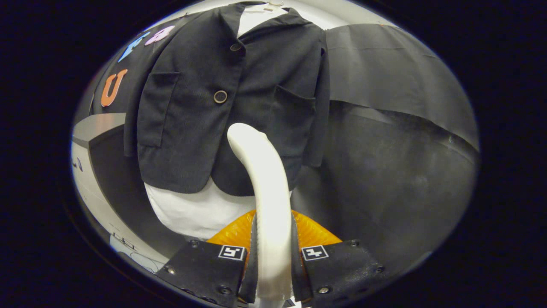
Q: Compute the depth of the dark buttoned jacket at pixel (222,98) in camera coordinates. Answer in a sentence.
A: The camera is separated from the dark buttoned jacket at pixel (222,98) by 187 millimetres.
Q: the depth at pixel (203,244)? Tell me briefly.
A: The image puts pixel (203,244) at a depth of 60 millimetres.
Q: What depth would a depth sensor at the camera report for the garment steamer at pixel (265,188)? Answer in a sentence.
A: The garment steamer at pixel (265,188) lies at roughly 115 millimetres from the camera.
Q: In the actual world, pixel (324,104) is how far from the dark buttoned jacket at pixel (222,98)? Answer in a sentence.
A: The 3D distance between pixel (324,104) and the dark buttoned jacket at pixel (222,98) comes to 236 millimetres.
